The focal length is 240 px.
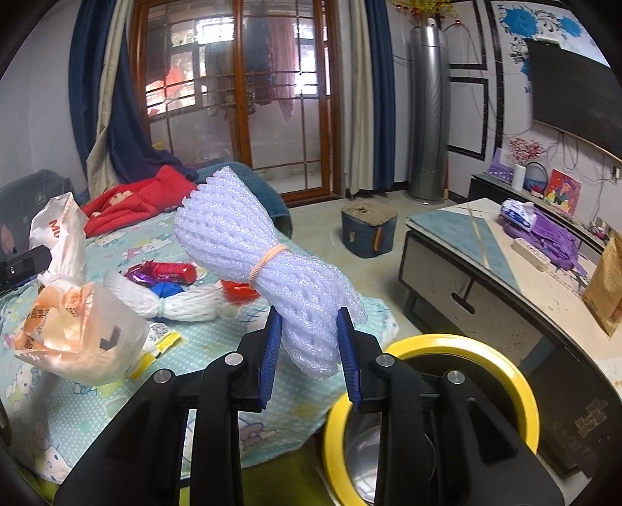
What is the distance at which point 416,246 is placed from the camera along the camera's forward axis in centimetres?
76.7

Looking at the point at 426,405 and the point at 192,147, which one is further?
the point at 192,147

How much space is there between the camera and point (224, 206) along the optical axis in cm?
13.4

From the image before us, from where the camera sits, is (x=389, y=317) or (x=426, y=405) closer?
(x=426, y=405)

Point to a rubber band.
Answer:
(262,262)

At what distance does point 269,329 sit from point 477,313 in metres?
0.723

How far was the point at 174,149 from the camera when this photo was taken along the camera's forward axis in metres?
1.503

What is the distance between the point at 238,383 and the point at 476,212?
3.608 feet

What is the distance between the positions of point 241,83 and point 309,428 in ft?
6.580

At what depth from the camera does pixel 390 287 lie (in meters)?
1.118

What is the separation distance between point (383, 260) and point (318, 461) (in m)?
1.222

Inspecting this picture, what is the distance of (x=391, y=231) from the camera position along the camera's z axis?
1.303 m

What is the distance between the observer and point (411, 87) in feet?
5.691

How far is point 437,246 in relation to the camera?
2.218 ft

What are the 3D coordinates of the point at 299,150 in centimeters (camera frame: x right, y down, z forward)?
(-8.0, -93.2, 198.5)

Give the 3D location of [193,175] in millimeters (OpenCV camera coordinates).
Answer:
(-681, -473, 1236)

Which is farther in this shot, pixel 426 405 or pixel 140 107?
pixel 140 107

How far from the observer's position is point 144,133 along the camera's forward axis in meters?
1.149
